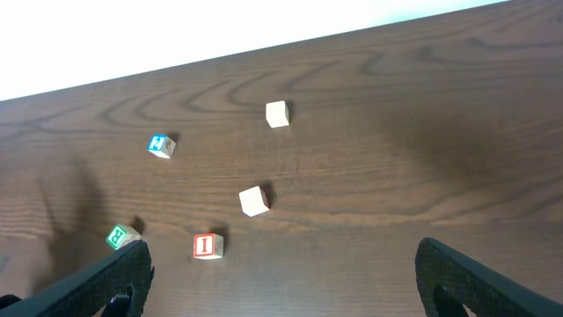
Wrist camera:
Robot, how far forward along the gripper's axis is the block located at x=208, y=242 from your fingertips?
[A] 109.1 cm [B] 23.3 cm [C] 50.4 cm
B
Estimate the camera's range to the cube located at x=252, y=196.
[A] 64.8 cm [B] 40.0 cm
B
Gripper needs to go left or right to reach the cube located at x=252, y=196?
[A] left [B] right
A
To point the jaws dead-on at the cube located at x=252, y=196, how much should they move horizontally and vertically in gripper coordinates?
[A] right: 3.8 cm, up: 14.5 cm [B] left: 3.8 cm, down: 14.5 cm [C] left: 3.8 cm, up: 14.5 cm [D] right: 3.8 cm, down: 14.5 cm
B
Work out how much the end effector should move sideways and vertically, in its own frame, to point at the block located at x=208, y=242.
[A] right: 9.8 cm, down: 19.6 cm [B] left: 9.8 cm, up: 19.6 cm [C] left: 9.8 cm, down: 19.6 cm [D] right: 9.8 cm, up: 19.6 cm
C
